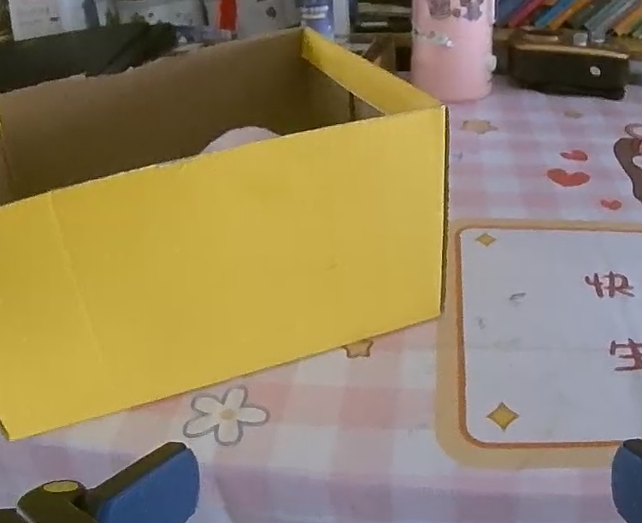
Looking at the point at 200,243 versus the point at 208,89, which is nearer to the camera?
the point at 200,243

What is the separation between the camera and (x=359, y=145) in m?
0.264

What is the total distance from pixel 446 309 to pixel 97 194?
7.54 inches

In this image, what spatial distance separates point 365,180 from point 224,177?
0.202 ft

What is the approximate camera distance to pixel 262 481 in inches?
10.21

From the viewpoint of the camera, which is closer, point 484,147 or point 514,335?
point 514,335

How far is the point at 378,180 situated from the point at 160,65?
218 millimetres

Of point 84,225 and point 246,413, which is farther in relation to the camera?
point 246,413

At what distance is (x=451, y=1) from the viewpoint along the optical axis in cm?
56.8

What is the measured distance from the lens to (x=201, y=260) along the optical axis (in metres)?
0.266

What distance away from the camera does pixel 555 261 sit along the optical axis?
0.367 m

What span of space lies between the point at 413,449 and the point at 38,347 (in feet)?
0.552

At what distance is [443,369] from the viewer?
0.298 metres

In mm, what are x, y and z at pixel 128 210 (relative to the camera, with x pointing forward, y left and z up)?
(243, 76, 20)

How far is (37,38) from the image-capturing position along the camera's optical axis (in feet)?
2.731

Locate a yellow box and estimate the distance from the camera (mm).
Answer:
(200, 250), 264 mm

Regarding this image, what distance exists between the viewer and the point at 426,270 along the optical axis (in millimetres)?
312

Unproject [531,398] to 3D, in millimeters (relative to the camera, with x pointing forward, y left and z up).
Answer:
(276, -95, -63)
